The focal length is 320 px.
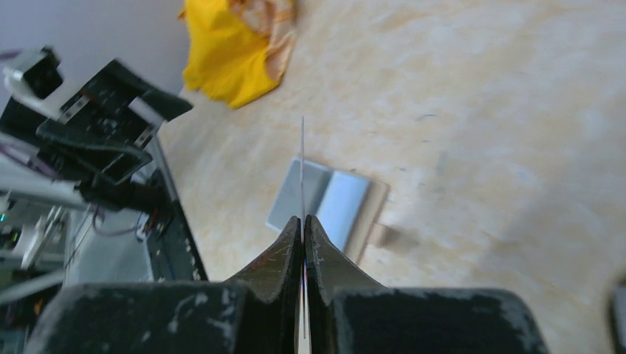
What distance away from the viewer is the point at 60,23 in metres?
0.693

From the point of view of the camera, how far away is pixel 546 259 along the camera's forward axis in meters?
0.223

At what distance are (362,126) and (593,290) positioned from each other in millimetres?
251

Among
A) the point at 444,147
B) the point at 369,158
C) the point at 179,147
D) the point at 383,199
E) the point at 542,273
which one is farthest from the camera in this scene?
the point at 179,147

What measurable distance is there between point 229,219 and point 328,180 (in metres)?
0.208

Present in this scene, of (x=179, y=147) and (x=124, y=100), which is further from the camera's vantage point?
(x=179, y=147)

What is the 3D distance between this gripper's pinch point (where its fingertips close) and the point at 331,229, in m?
0.199

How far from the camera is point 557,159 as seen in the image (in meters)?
0.237

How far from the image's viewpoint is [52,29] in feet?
2.266

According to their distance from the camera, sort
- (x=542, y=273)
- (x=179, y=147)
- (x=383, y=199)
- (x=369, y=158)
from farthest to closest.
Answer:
1. (x=179, y=147)
2. (x=369, y=158)
3. (x=383, y=199)
4. (x=542, y=273)

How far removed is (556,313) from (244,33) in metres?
0.553

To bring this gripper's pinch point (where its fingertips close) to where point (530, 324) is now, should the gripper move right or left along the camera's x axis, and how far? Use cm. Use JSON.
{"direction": "right", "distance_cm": 2.6}

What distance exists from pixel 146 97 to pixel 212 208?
0.689 ft

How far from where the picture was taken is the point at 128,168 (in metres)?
0.381

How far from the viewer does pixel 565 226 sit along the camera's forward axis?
8.71 inches

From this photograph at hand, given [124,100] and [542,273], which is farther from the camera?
[124,100]

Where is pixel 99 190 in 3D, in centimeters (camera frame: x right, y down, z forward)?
(-38.9, 2.1, 57.4)

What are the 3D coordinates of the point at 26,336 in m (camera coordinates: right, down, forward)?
(-2.831, 1.553, 3.121)

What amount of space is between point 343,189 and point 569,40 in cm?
23.5

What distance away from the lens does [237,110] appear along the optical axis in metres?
0.600

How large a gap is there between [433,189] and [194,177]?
485 millimetres

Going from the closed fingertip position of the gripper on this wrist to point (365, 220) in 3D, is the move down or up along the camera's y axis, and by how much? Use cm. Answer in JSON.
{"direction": "down", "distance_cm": 2.2}

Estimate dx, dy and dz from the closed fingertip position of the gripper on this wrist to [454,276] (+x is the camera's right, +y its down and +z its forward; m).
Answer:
(0.119, 0.059, 0.111)

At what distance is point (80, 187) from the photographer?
56.3 centimetres

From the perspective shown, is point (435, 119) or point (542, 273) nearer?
point (542, 273)

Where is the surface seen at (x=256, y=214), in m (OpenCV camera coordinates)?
(-0.082, 0.051, 0.462)

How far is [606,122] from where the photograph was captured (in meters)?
0.224
